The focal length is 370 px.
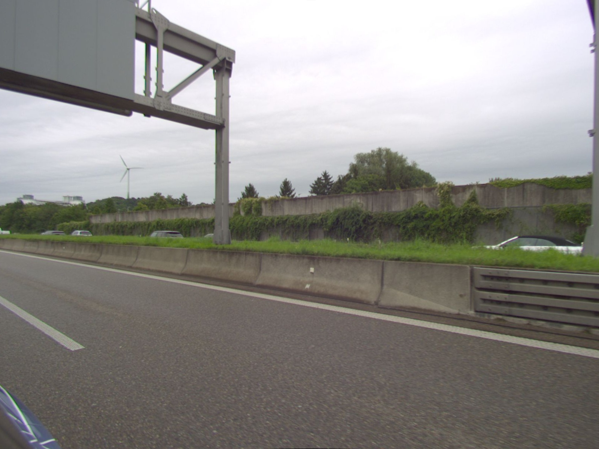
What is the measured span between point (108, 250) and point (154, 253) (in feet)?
13.4

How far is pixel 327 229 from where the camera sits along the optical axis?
146 ft

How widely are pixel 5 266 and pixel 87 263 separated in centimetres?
333

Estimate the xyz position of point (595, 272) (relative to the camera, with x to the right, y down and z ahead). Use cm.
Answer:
(180, 29, 221)

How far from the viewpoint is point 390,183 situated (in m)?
59.4

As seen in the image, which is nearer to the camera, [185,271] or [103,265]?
[185,271]

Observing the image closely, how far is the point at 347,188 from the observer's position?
64.1 m

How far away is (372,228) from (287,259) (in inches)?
1289

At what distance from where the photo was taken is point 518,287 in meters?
2.53

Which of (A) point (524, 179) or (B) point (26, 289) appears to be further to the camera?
(A) point (524, 179)

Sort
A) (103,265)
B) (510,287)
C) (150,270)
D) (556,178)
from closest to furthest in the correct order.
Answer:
(510,287), (150,270), (103,265), (556,178)

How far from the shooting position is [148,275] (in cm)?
1189

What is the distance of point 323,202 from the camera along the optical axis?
46.2 metres

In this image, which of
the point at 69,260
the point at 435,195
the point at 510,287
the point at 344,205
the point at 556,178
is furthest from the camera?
the point at 344,205

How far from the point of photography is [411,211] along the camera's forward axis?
36882mm

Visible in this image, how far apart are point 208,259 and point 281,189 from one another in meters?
63.8

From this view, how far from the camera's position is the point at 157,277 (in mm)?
11410

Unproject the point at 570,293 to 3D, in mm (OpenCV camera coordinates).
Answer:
(1740, 427, 2332)

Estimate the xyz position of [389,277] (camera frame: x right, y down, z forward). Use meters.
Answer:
(1.66, 0.94, 6.82)

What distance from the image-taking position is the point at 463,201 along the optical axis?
34.8 metres

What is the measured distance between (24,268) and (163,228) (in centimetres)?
5902

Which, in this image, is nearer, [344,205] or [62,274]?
[62,274]

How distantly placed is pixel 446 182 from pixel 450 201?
6.96 feet
